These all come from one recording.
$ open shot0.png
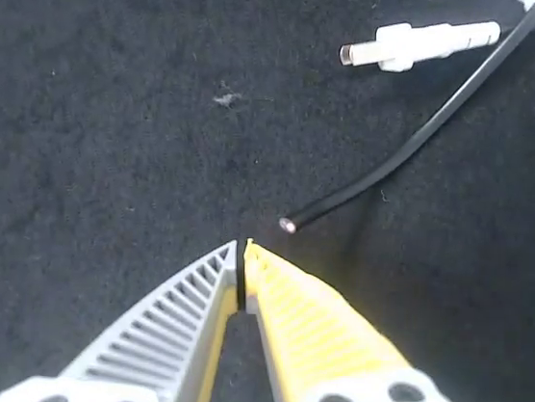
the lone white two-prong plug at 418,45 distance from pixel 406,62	0.7 centimeters
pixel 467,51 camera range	15.9 centimeters
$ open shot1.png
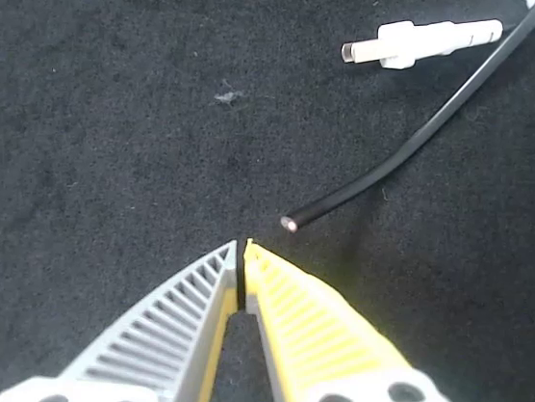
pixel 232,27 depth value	16.7 centimeters
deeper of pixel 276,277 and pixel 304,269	Pixel 304,269
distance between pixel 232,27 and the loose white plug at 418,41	6.9 centimeters
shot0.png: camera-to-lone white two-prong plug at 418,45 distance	14.4 centimeters
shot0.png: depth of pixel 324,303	9.9 centimeters
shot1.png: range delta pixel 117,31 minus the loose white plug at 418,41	2.6 centimeters
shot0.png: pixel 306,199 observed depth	15.2 centimeters
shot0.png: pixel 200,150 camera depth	15.8 centimeters
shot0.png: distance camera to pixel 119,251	15.3 centimeters
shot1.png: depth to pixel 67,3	17.4 centimeters
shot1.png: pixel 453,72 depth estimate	15.7 centimeters
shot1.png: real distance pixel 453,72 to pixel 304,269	8.9 centimeters
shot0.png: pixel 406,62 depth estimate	14.4 centimeters
